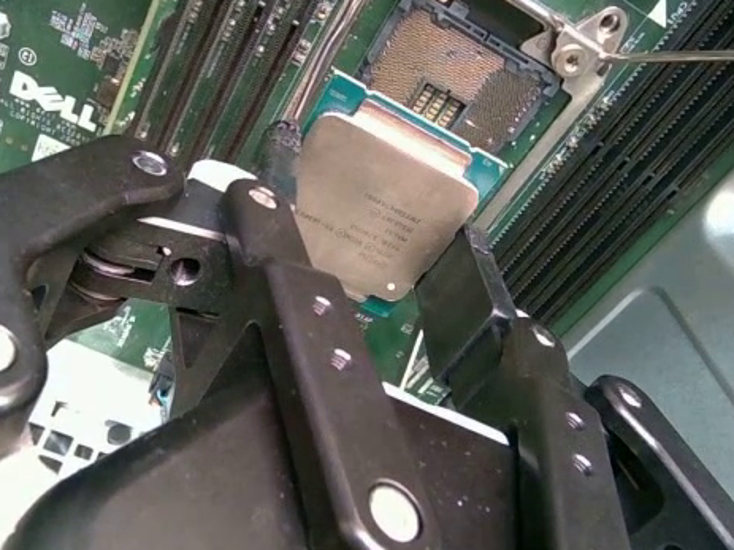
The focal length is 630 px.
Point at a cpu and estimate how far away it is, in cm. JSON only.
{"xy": [381, 206], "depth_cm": 14.4}
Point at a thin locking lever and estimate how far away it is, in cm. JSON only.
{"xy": [707, 54], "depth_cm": 13.9}
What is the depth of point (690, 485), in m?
0.10
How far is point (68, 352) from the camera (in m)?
0.27
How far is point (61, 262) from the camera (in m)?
0.09
